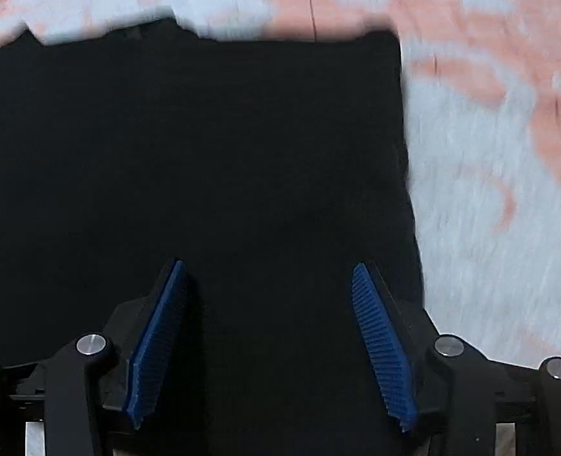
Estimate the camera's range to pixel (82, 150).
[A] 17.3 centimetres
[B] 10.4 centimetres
A
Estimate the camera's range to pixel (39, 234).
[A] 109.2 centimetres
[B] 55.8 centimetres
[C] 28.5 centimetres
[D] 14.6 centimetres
D
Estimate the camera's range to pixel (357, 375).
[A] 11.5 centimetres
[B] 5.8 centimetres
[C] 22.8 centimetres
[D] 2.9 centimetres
A
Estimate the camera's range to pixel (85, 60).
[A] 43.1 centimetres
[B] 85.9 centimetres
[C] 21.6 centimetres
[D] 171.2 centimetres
C
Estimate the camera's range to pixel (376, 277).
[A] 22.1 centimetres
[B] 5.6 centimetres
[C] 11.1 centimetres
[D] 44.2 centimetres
C
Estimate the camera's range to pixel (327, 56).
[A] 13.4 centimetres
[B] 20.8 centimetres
B
